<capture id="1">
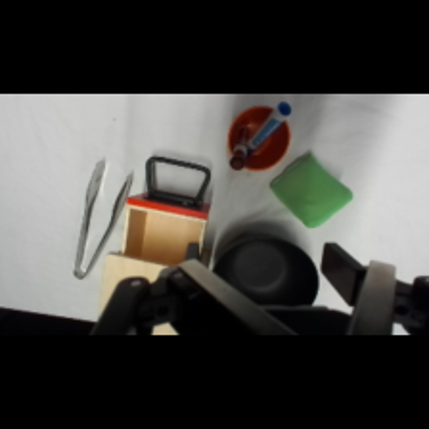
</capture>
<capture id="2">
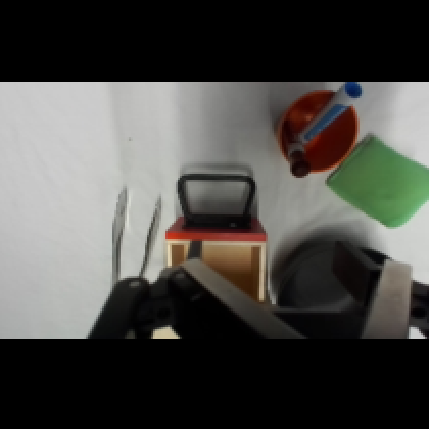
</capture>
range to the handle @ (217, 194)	0.365 meters
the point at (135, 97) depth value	0.332 meters
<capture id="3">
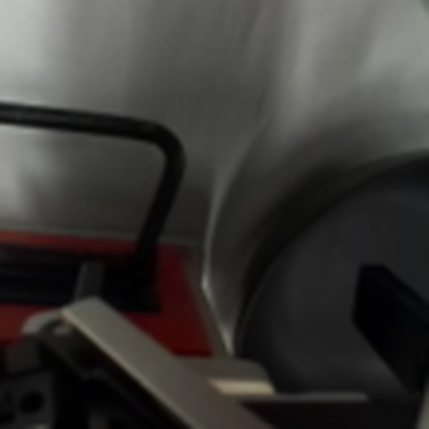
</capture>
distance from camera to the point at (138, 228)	0.242 meters
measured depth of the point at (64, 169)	0.225 meters
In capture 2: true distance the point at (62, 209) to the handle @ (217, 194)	0.241 meters
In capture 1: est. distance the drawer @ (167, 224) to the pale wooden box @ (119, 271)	0.113 meters
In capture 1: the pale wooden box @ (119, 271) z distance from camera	0.369 meters
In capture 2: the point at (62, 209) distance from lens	0.386 meters
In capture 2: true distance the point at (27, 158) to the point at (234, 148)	0.301 meters
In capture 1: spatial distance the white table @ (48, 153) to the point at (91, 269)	0.230 meters
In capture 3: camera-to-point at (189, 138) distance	0.233 meters
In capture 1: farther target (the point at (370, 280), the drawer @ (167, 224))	the drawer @ (167, 224)
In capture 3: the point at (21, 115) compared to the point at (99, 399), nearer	the point at (99, 399)
